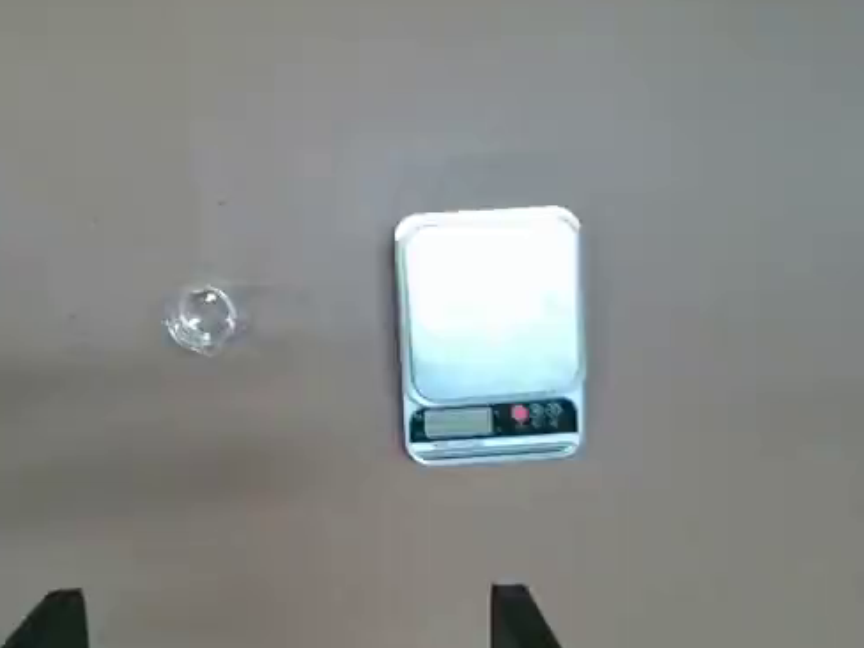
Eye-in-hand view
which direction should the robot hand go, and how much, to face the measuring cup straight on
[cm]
left 10.1 centimetres and up 3.3 centimetres
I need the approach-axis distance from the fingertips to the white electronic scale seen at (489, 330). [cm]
38.8 centimetres
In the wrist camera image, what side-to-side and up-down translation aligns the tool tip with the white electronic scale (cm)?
right 12.9 centimetres and up 2.6 centimetres
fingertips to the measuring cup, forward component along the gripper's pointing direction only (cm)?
41.8 centimetres
